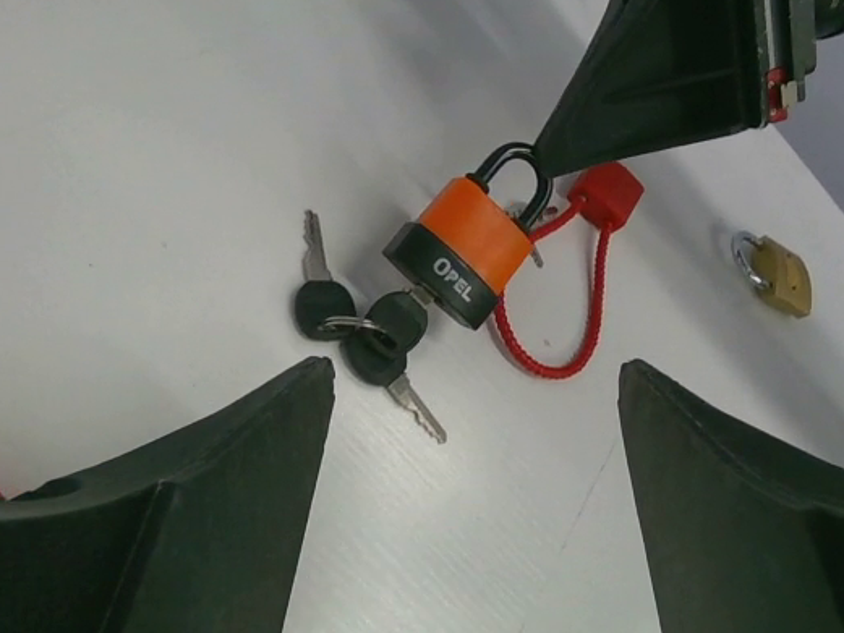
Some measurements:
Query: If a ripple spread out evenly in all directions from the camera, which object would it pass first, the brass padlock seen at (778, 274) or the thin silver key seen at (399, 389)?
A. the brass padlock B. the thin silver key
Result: B
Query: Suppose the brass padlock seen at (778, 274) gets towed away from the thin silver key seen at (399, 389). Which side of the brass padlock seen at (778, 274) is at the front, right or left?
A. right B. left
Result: A
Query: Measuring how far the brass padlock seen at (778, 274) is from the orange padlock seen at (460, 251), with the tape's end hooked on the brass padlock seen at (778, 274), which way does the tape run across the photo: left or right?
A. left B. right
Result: A
